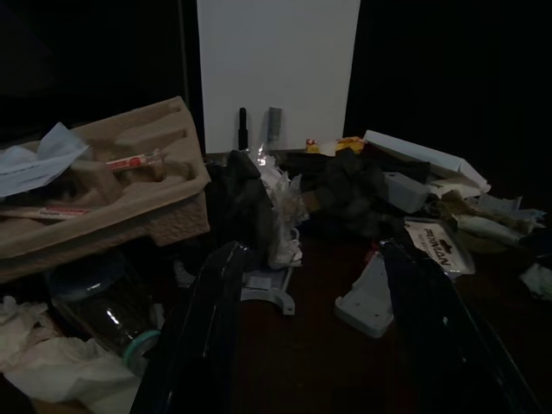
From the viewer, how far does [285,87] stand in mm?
817

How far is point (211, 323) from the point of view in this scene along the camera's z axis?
0.072 m

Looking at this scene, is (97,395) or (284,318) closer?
(97,395)

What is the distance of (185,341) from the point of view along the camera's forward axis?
0.222 ft

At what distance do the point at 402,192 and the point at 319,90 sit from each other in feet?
1.491

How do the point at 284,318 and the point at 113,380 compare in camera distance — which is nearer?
the point at 113,380

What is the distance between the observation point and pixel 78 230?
9.90 inches

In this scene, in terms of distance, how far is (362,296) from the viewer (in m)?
0.331

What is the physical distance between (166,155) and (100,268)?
117 mm

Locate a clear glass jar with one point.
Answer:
(108, 311)

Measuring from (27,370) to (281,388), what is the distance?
0.596 feet

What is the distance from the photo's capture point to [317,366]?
27.2cm

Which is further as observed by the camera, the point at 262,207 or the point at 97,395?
the point at 262,207

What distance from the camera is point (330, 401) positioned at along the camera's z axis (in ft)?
0.801

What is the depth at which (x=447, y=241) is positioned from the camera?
430 mm

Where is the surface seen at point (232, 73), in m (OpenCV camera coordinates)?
(-0.112, -0.305, 0.811)

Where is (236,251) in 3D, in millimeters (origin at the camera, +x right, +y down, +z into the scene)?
(-13, 14, 103)

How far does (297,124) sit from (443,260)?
1.790ft
